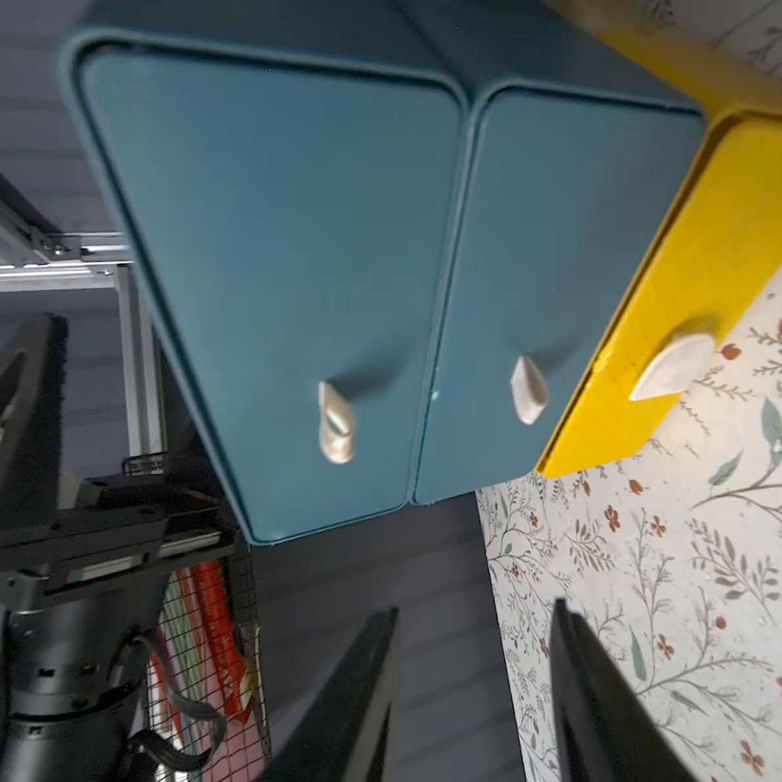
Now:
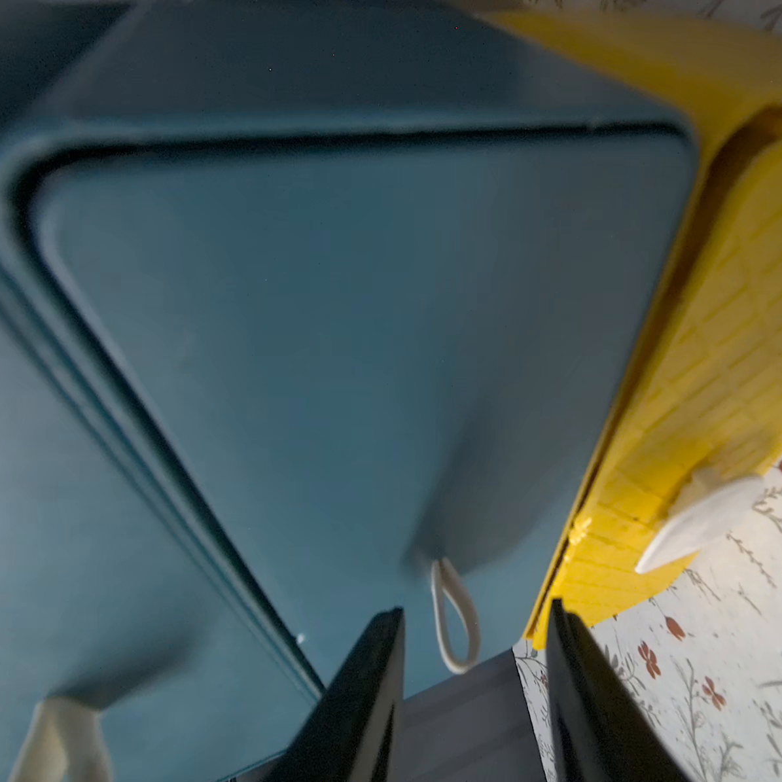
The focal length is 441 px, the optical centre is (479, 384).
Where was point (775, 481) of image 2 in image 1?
[718, 362]
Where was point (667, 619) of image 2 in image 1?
[631, 481]
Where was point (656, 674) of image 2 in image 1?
[616, 528]
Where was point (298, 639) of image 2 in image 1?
[433, 395]
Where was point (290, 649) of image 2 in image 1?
[427, 402]
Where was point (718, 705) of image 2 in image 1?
[661, 534]
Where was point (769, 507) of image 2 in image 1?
[712, 380]
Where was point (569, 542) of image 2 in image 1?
[592, 371]
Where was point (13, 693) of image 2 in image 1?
[314, 372]
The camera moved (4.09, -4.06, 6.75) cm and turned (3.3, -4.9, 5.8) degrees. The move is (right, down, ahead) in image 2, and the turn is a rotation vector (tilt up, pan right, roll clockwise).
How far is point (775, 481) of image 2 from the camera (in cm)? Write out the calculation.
Same point in image 1: (718, 362)
Lens distortion: small
Corrected for the turn = (718, 362) rotated by (-3.3, 4.9, -5.8) degrees = (766, 360)
Shift in y = 360 - 481 = -121 px
Pixels from centre = 360 - 384 = -24 px
Depth = (focal length * move down - pixels from centre * move ahead) / shift = (441 * (-4.06) - (-24) * 6.75) / (-121) = (-1790.46 - (-162)) / (-121) = -1628.46 / (-121) = 13.5 cm
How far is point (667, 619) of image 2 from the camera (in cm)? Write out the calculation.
Same point in image 1: (631, 481)
Lens distortion: small, but non-square pixels can throw off triangulation
Depth ~ 21.4 cm
